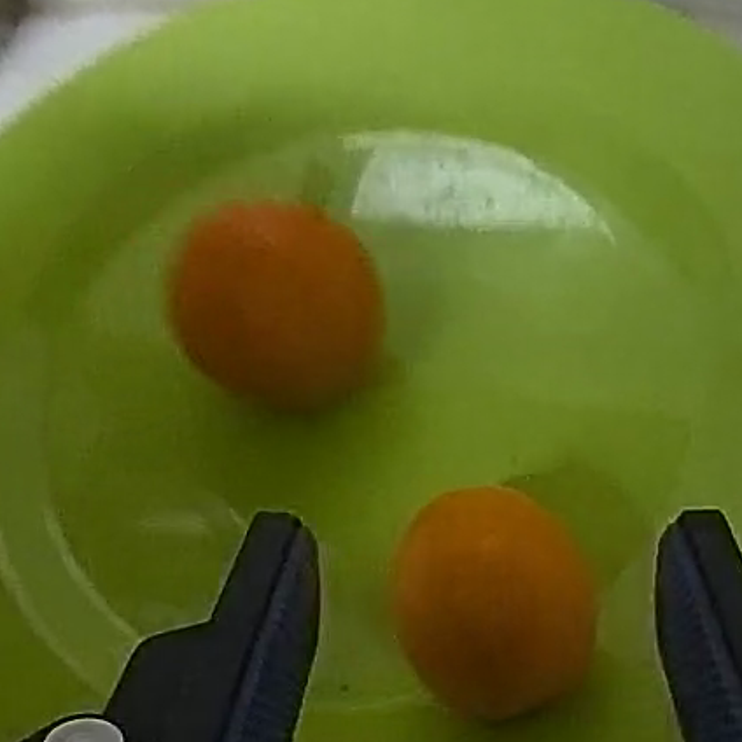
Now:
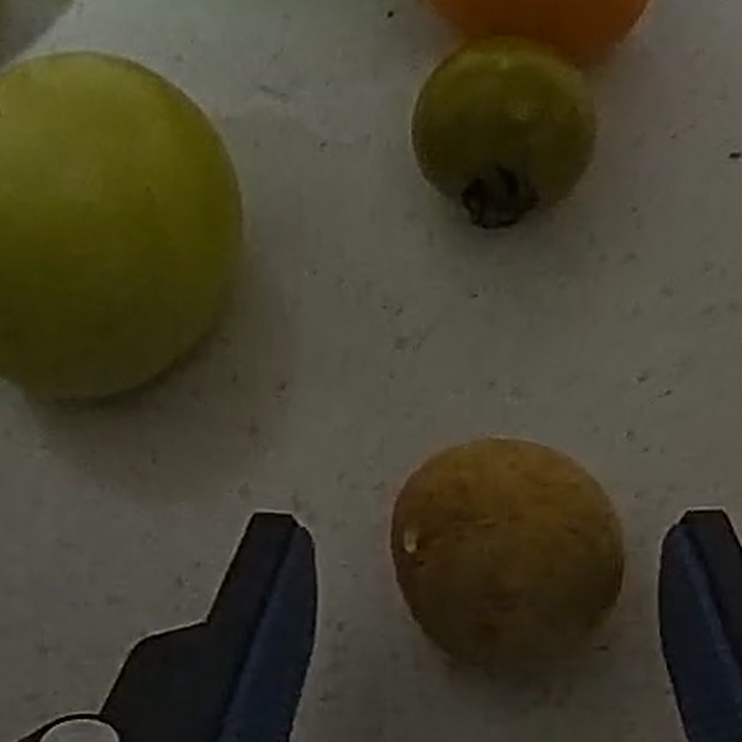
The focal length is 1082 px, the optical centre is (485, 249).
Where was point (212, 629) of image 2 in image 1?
on the gripper
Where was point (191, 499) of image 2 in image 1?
out of view
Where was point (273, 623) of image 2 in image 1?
on the gripper
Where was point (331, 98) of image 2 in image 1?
out of view
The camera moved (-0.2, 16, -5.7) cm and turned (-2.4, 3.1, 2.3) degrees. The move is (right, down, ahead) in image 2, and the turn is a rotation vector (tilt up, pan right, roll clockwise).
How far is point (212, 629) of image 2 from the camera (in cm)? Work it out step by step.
Match in image 1: it moves with the camera, so can't triangulate
Estimated depth ≈ 9.2 cm
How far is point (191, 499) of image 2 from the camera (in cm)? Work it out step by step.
Match in image 1: out of view, so can't triangulate
Estimated depth ≈ 14.9 cm
